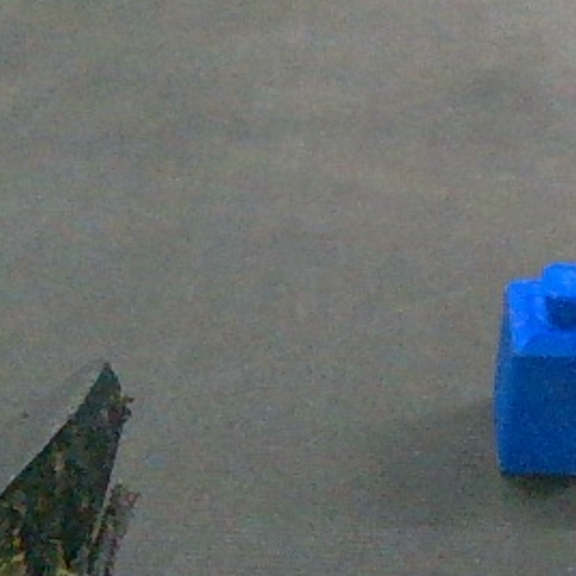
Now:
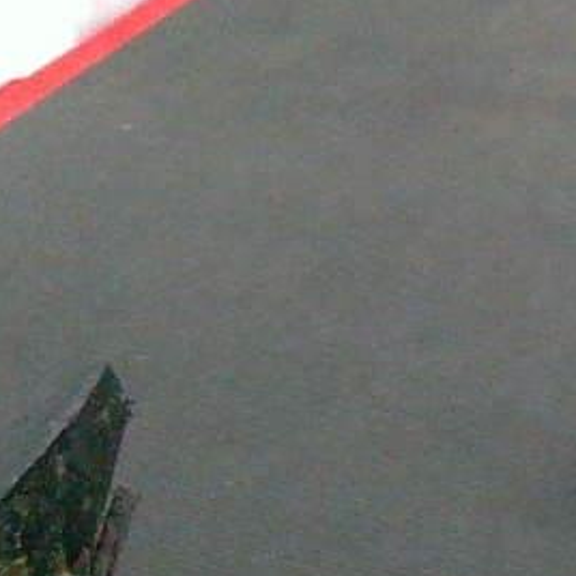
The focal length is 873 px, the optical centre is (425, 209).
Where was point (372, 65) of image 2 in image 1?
[114, 100]
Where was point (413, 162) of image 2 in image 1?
[167, 192]
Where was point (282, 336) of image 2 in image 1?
[45, 378]
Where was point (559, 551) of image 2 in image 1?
[348, 535]
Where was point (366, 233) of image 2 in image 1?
[125, 265]
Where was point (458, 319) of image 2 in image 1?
[228, 337]
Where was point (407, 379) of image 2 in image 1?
[182, 401]
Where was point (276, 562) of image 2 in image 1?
out of view
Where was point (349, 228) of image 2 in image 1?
[106, 263]
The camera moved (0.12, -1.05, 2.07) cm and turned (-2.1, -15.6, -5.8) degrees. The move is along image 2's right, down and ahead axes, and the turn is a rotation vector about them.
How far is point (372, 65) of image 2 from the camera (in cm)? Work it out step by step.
Match in image 1: (114, 100)
Lens distortion: small
With the camera's turn undone = (114, 100) rotated by (2.1, 15.6, 5.8) degrees = (376, 56)
Shift in y = 56 - 65 = -9 px, too small to triangulate
Depth ≈ 69.9 cm
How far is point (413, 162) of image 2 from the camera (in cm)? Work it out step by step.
Match in image 1: (167, 192)
Lens distortion: small
With the camera's turn undone = (167, 192) rotated by (2.1, 15.6, 5.8) degrees = (416, 148)
Shift in y = 148 - 162 = -14 px
Pixels from centre = 148 - 209 = -61 px
Depth = (focal length × move down - pixels from centre × move ahead) / shift = (873 × (-1.05) - (-61) × 2.07) / (-14) = (-916.65 - (-126.27)) / (-14) = -790.38 / (-14) = 56.5 cm
